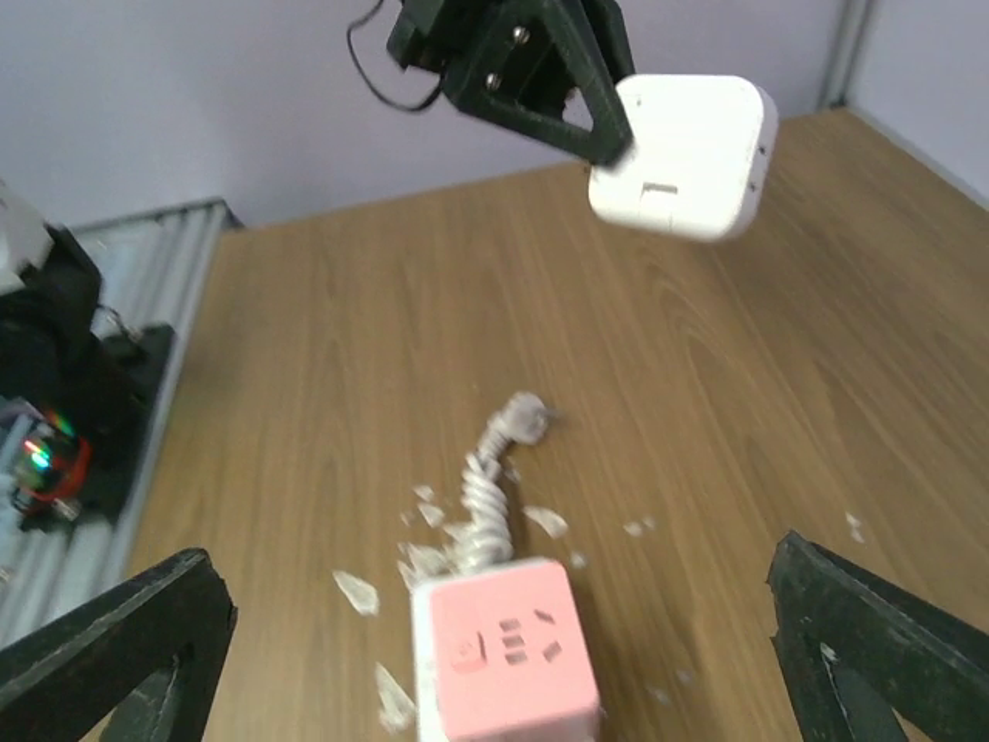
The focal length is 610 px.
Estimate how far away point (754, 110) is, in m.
0.207
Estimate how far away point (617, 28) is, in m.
0.251
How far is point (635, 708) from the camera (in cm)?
29.4
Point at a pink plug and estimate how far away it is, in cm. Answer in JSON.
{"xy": [513, 663], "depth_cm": 23.1}
